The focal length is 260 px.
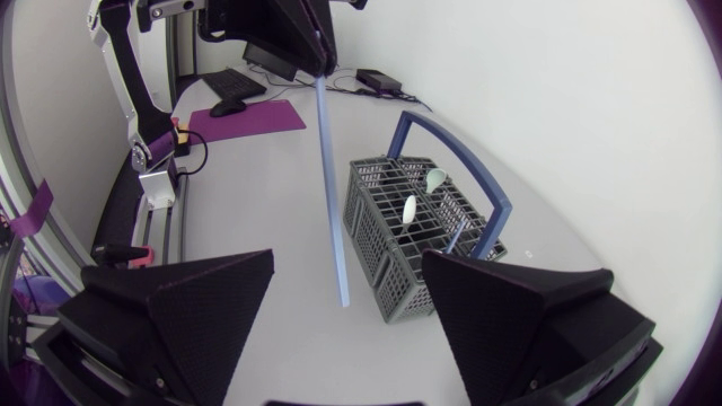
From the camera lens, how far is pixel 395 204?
32.7cm

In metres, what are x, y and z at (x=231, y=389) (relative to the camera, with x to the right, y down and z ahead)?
(-0.138, 0.232, 0.206)

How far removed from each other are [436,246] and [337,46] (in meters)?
1.86

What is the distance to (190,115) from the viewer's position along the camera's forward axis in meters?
0.71

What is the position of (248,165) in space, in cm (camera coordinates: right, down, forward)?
(-22.8, -5.6, 54.1)

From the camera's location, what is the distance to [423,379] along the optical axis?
249mm

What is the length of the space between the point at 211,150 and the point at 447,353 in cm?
64.1

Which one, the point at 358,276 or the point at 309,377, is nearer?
the point at 309,377

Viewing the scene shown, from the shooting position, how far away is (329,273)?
36.3 cm

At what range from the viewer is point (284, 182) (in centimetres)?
51.2

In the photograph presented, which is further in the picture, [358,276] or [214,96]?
[214,96]

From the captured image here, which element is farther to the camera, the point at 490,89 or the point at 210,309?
the point at 490,89

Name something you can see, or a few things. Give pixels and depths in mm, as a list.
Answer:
- white spoon (408, 211): 288 mm
- green spoon (434, 178): 323 mm

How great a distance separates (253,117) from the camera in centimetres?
72.1

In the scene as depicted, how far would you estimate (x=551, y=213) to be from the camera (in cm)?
57.0

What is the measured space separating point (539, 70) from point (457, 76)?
35.2cm

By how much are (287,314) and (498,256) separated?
0.28 m

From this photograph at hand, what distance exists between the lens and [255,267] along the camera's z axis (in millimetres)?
86
